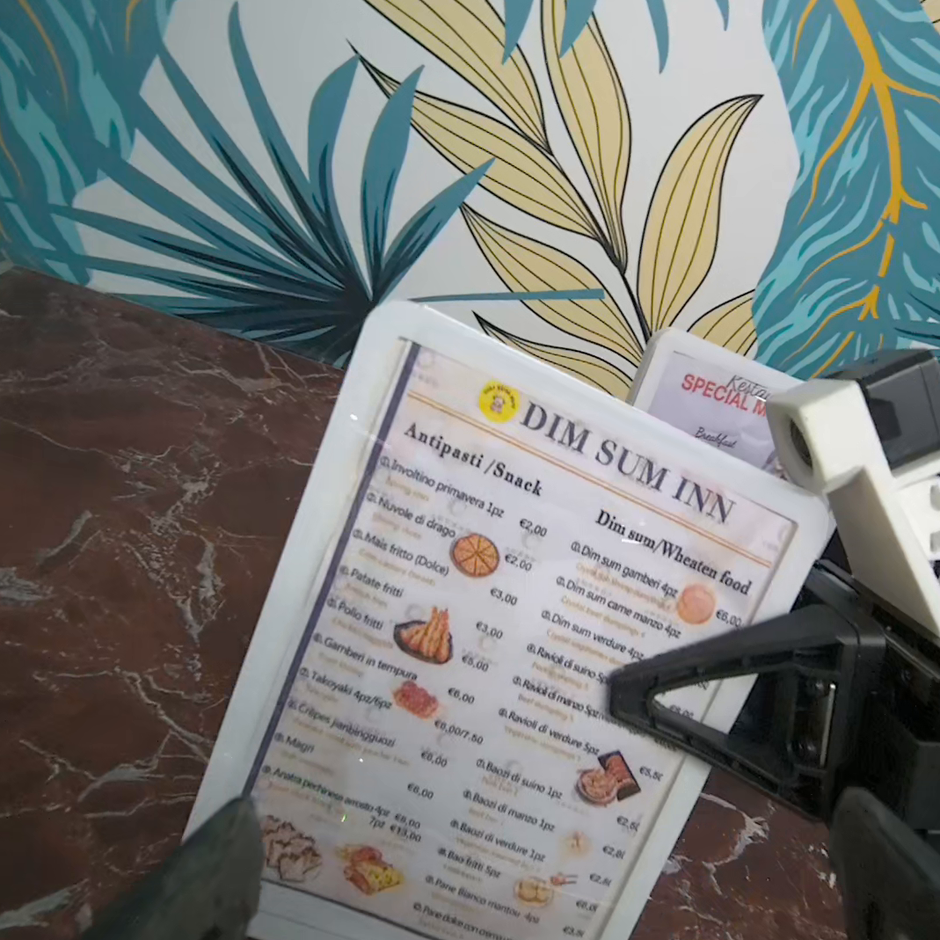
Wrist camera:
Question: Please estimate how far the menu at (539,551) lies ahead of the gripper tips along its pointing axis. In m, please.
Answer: 0.105 m in the pointing direction.

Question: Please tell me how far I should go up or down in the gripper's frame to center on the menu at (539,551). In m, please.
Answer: It's 0.021 m down in the gripper's frame.

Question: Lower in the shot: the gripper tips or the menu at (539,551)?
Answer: In the shot, the gripper tips appear lower than the menu at (539,551).

